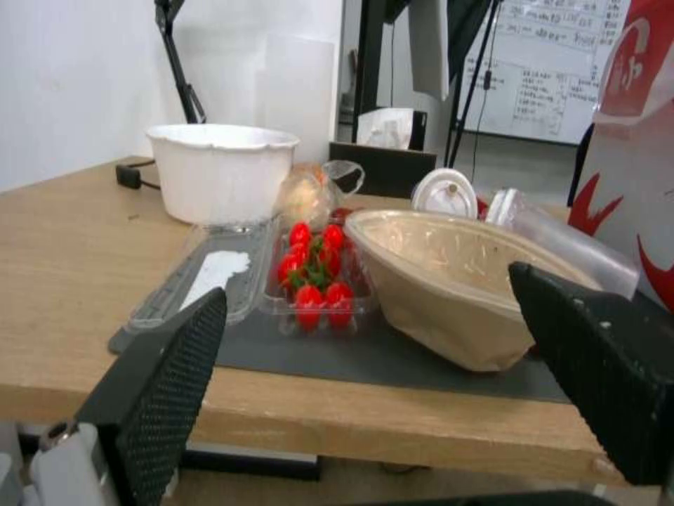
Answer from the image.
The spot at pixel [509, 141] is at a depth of 2842mm.
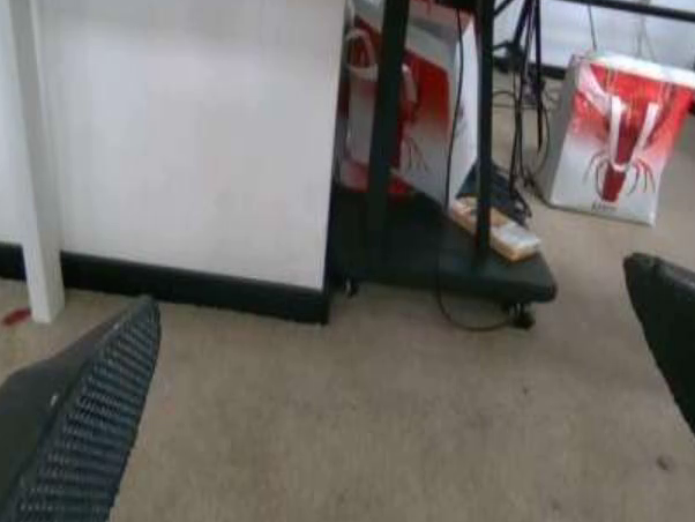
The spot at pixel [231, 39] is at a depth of 815mm.
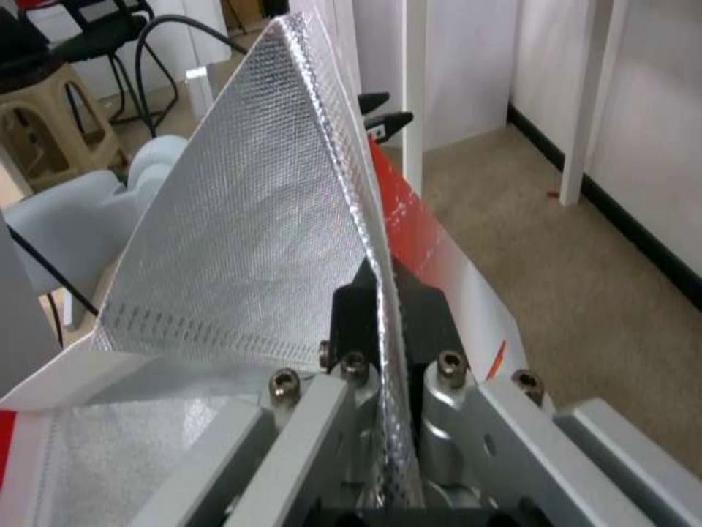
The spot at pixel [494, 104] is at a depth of 1454mm.
